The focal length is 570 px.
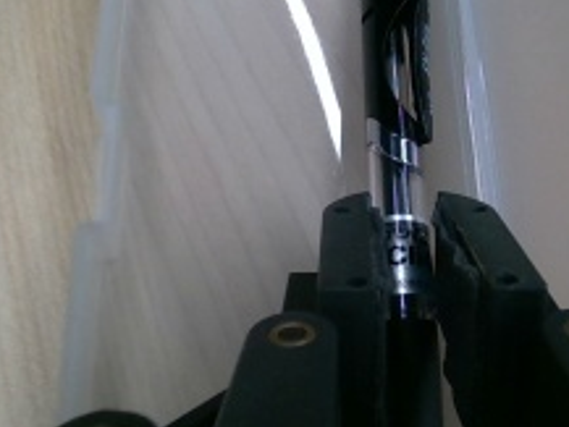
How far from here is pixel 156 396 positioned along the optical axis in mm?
106

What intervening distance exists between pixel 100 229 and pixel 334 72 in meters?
0.06

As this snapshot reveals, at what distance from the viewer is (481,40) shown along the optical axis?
14.2 cm

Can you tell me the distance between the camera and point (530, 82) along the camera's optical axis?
0.14 metres

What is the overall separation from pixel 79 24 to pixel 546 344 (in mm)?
108

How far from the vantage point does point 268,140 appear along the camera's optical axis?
0.12 meters

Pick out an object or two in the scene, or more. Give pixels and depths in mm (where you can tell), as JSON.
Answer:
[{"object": "black pen", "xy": [397, 43], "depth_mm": 107}, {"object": "open clear plastic case", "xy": [195, 121]}]

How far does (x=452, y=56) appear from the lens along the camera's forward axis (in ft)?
0.46

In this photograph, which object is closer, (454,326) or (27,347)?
(454,326)

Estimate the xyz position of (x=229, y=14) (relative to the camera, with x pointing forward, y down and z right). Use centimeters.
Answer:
(13.0, -4.5, -1.2)

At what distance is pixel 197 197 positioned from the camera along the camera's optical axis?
0.384 ft

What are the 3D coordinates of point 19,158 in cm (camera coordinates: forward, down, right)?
(11.3, -1.0, -4.9)

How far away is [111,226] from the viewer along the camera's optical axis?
4.43 inches

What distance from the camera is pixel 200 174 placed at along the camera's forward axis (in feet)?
0.39

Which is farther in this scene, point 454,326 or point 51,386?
point 51,386

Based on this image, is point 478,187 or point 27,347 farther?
point 478,187

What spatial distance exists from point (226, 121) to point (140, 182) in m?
0.02
